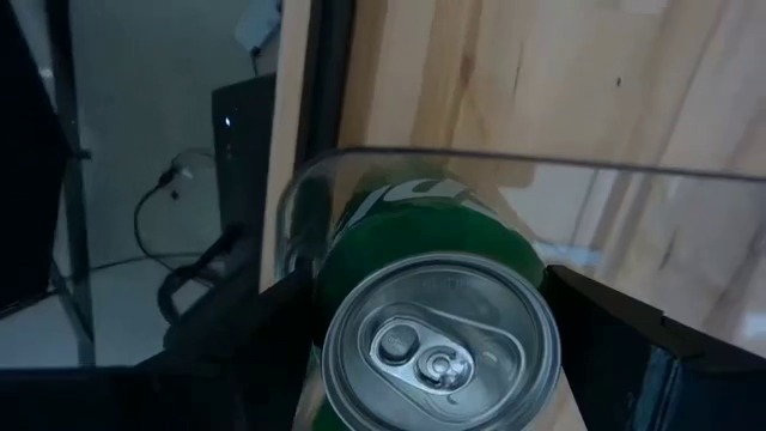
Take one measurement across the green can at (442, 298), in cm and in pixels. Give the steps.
True size ~ 5.1 cm
Edge pixels: (317, 298), (541, 298)
Size in the image = 541 - 317 = 224 px
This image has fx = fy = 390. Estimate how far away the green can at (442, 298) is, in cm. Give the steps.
Depth = focal length * true size / size in the image = 390 * 5.1 / 224 = 8.9 cm
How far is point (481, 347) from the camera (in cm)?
8.6
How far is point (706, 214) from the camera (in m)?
0.214
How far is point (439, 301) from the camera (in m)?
0.085
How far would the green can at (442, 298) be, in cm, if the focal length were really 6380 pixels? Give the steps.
Depth = focal length * true size / size in the image = 6380 * 5.1 / 224 = 145.3 cm
